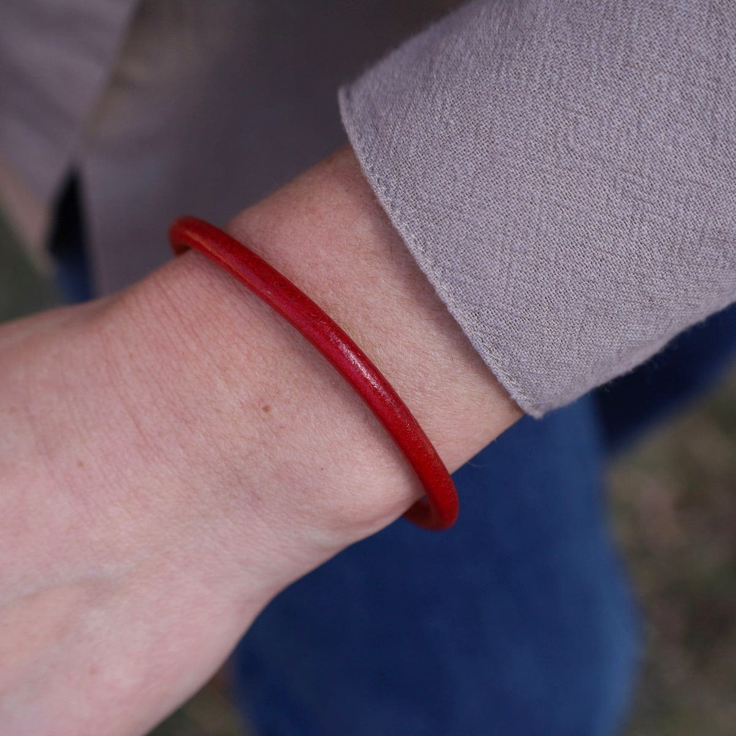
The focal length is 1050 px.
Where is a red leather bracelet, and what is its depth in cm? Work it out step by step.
Position in the image: (336, 356)
Edge pixels: (195, 217), (457, 506)
Span in the image = √((457 - 195)² + (506 - 217)²) = 390 px
Actual span ≈ 6.6 cm
Distance from the camera = focal length · actual span / span in the image = 1050 · 6.6 / 390 = 17.8 cm
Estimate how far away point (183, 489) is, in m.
0.189
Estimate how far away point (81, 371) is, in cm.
19.3
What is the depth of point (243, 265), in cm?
17.9
